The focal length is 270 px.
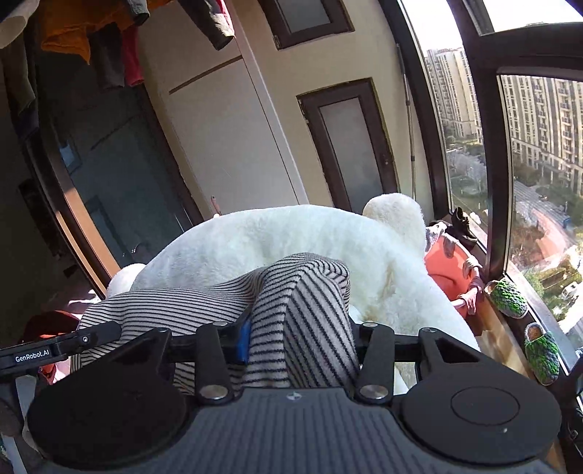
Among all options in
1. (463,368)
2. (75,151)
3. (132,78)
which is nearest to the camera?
(463,368)

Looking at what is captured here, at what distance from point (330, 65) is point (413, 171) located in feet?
2.574

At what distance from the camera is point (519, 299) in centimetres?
77.3

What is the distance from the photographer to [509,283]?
0.842 meters

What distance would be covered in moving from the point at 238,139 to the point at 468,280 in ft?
4.769

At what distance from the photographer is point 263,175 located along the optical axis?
1599 millimetres

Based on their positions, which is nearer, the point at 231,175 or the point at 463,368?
the point at 463,368

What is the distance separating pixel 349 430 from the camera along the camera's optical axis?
4.5cm

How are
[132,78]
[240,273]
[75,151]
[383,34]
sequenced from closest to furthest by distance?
[240,273] < [132,78] < [383,34] < [75,151]

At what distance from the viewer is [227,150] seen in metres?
1.527

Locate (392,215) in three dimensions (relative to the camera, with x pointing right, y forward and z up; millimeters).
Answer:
(131, 342, 43)

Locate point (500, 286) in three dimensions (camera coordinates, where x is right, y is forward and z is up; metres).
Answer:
(0.840, 0.863, -0.158)

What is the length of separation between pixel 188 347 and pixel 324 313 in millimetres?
51

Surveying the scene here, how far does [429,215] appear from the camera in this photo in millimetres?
1640

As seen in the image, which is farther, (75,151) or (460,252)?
(75,151)

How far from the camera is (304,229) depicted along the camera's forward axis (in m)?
0.305

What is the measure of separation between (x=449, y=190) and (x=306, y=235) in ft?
5.125

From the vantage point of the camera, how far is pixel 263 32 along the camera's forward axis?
46.23 inches

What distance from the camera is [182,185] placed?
162.1 cm

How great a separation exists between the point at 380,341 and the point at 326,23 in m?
1.654

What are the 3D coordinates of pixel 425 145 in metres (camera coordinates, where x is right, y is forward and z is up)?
(0.787, 1.410, 0.613)

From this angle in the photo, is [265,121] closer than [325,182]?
Yes

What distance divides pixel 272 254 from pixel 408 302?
5.91 inches
